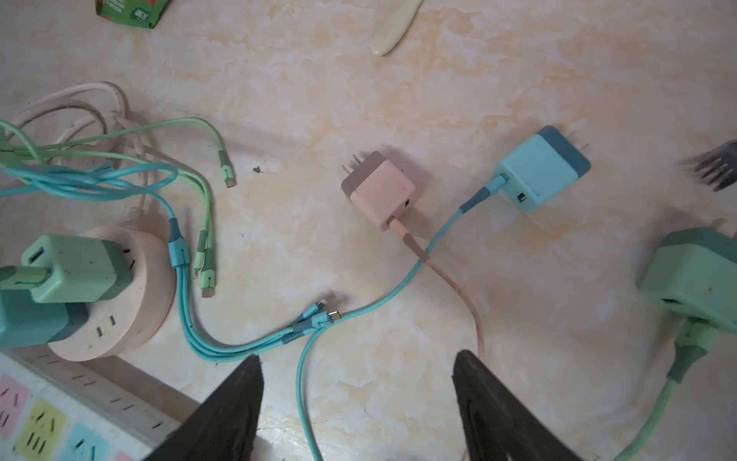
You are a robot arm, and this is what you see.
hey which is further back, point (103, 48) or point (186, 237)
Point (103, 48).
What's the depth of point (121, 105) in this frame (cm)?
28.8 cm.
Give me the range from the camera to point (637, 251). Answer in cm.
18.1 cm.
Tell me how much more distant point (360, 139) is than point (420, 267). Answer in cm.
3.5 cm.
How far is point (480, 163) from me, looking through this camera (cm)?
21.3 cm.
